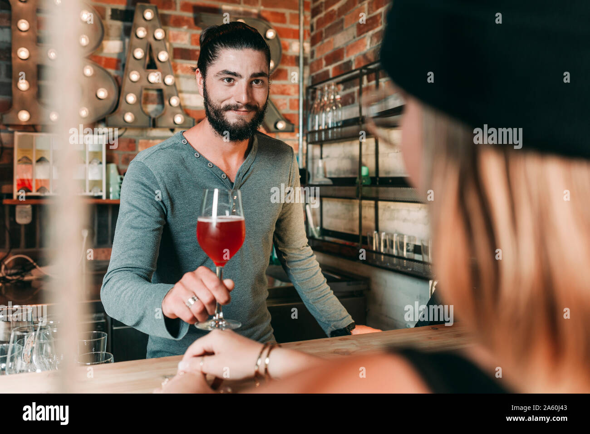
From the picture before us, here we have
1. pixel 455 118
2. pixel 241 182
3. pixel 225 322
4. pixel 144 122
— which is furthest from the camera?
pixel 144 122

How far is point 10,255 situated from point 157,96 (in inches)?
48.9

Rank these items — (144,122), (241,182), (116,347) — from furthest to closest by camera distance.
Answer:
(144,122) → (116,347) → (241,182)

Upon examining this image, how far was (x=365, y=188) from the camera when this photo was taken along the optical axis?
240 cm

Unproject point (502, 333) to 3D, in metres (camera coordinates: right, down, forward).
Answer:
(0.20, 0.11, 0.46)

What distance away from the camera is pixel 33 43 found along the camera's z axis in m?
2.64

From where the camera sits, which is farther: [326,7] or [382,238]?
[326,7]

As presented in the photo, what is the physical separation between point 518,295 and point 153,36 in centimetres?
287

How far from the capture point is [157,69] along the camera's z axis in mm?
2871

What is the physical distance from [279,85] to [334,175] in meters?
0.74

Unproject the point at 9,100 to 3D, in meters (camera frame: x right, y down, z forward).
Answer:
(-1.59, -0.65, 2.68)

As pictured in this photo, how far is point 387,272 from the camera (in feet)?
7.77

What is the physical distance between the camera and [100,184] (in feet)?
9.25

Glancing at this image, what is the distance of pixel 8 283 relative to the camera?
2.48 meters

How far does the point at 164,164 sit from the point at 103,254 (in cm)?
176

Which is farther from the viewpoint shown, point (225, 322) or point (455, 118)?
point (225, 322)

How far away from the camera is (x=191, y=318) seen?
871mm

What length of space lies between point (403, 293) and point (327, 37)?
5.80 feet

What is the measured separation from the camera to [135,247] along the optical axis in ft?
3.75

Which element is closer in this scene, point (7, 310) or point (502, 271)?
point (502, 271)

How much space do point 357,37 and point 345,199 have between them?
919 millimetres

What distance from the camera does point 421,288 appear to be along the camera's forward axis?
2.14m

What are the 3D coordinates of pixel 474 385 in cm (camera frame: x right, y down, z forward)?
(17, 16, 45)
